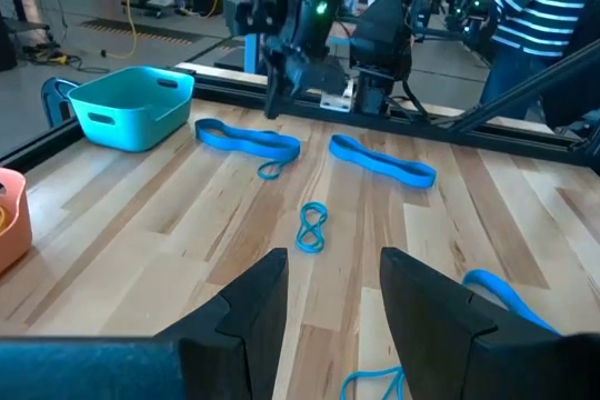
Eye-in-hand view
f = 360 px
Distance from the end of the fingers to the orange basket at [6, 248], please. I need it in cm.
about 28cm
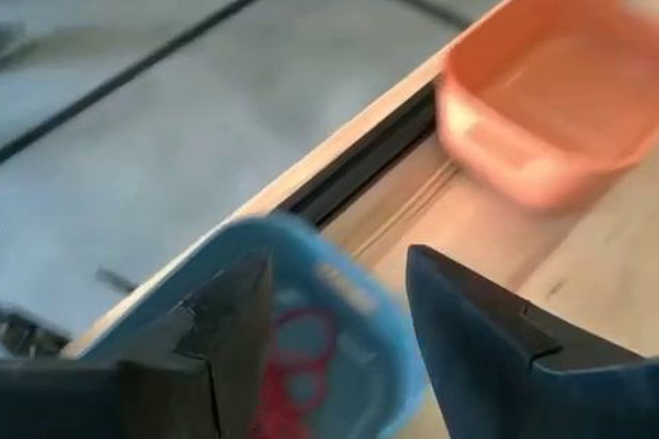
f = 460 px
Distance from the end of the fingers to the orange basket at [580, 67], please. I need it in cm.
about 27cm
